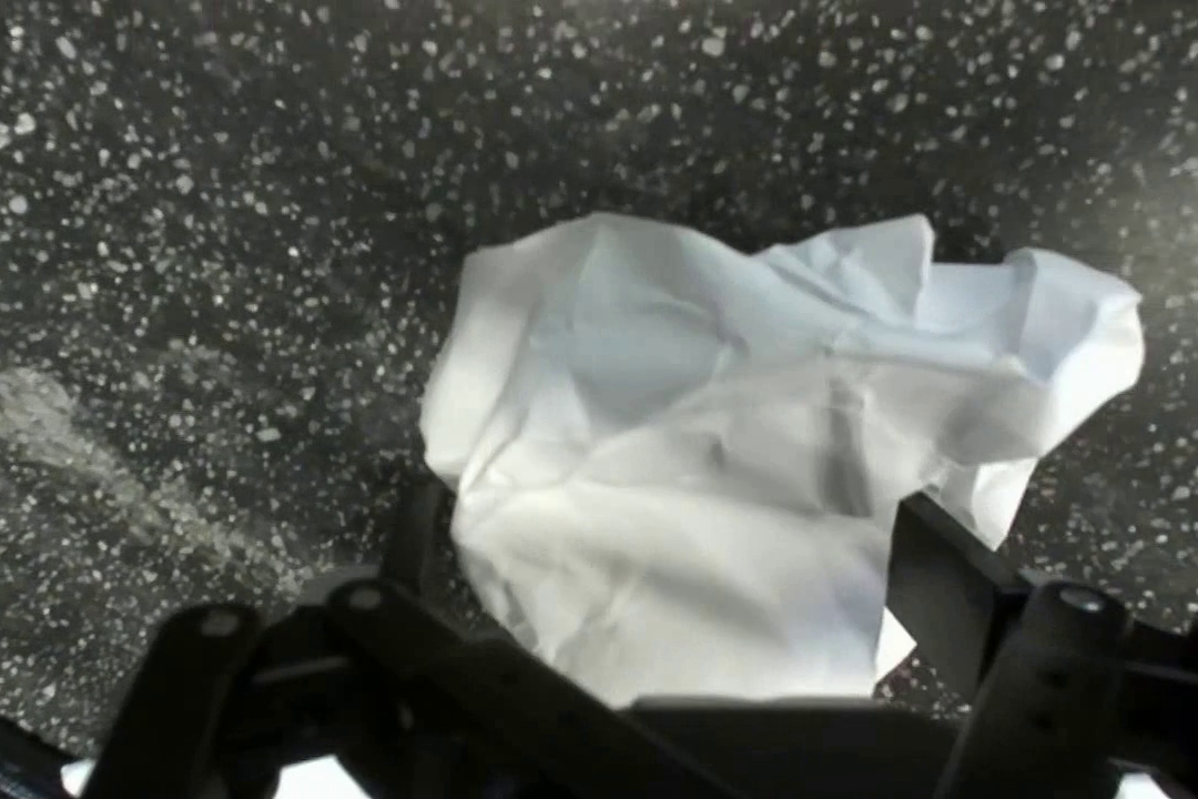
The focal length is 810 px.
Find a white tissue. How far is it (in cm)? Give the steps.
Position in the image: (698, 397)
Edges: (427, 458), (1035, 462)
Size in pixels = sqrt((1035 - 427)^2 + (462 - 458)^2) = 608 px
True size ≈ 11.4 cm
Depth = focal length * true size / size in pixels = 810 * 11.4 / 608 = 15.2 cm
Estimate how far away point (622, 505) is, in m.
0.161
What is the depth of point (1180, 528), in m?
0.159
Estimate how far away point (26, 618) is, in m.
0.221
